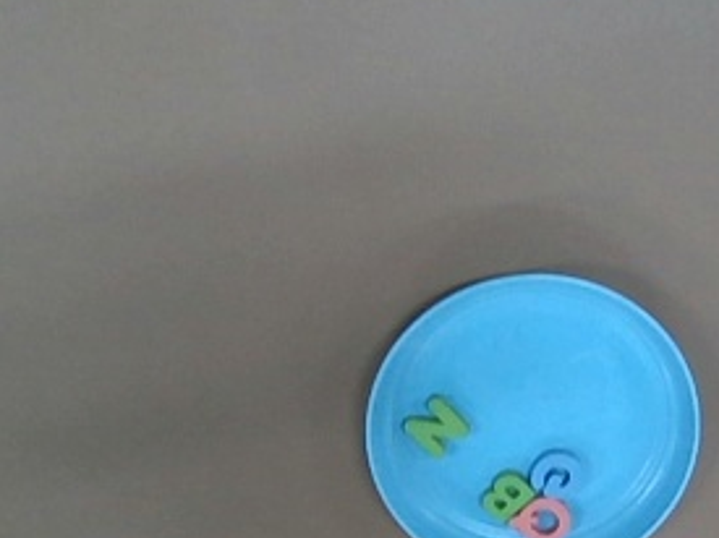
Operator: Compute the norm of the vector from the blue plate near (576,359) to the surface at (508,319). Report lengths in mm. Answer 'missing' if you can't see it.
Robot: Approximately 48 mm
